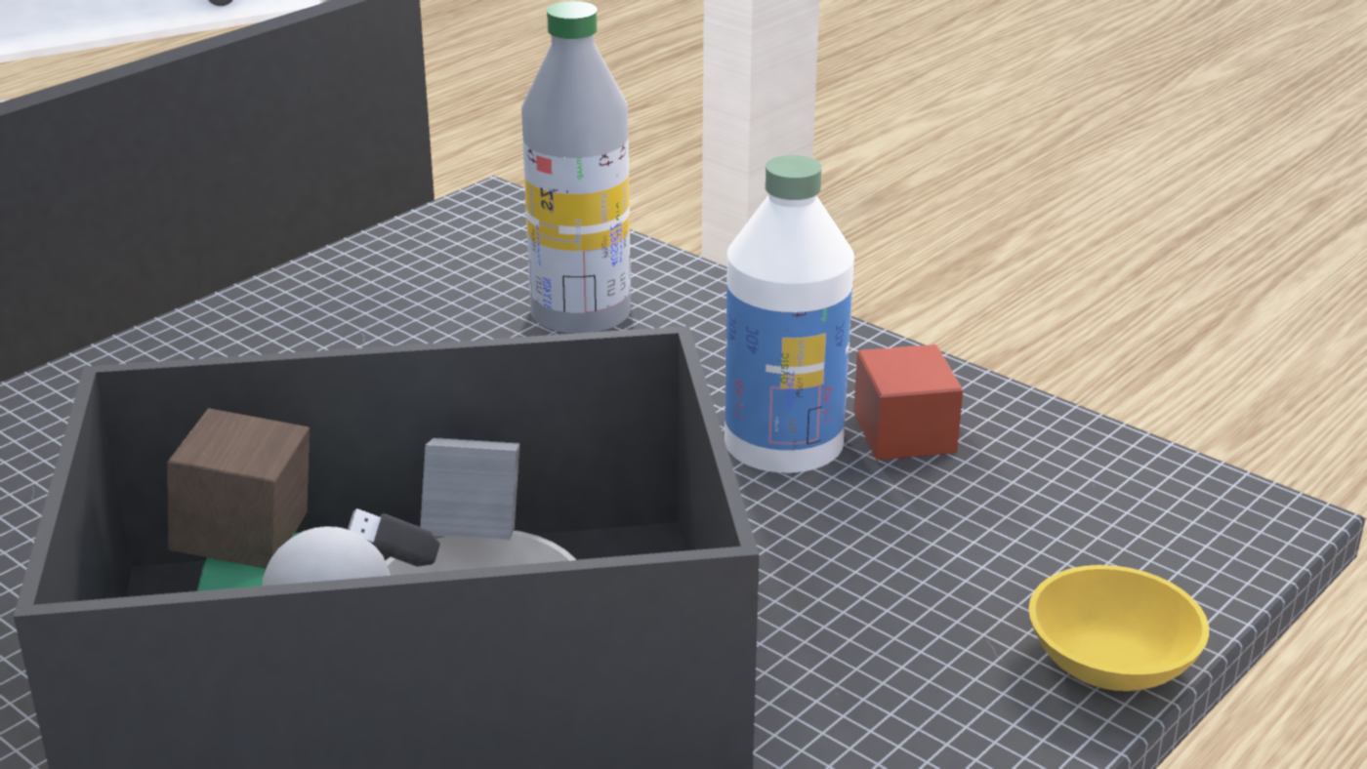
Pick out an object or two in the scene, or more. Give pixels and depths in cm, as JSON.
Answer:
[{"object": "plug", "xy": [396, 538], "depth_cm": 81.8}, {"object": "bottle", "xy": [788, 327], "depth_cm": 97.8}]

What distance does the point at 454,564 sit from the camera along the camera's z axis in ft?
2.98

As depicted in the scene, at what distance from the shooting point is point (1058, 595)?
89.7 cm

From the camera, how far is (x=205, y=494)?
82.9cm

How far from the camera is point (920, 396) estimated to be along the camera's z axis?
1018mm

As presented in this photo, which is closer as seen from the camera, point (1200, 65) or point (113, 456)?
point (113, 456)

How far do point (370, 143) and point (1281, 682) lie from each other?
118.1cm

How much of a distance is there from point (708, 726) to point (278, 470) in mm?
227

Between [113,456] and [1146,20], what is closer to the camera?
[113,456]

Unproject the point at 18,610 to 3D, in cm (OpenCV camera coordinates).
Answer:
(-26.5, 9.0, 72.1)

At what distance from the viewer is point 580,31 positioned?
42.62 inches

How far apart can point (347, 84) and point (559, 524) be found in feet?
1.70

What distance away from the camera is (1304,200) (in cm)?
304.8

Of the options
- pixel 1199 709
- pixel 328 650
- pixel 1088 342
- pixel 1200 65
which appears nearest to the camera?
pixel 328 650

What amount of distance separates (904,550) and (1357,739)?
1.14 metres

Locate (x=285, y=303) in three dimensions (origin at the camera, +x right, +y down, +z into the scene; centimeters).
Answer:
(-26.4, -5.4, 120.0)

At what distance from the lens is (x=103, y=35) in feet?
7.39

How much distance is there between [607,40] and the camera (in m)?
3.71
